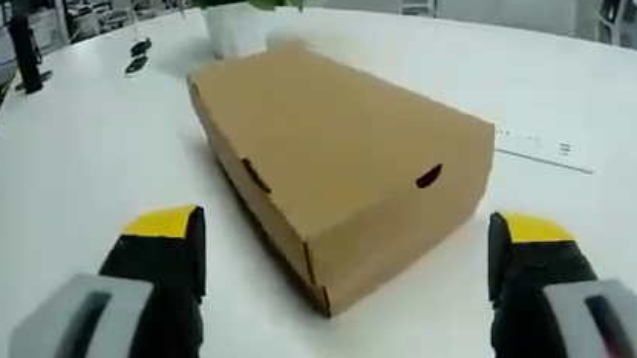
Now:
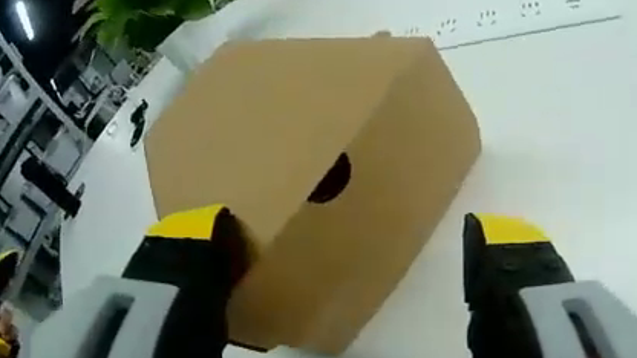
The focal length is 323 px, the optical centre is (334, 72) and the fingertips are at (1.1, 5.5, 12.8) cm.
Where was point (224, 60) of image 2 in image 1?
[292, 58]
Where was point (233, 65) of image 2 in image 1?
[302, 66]
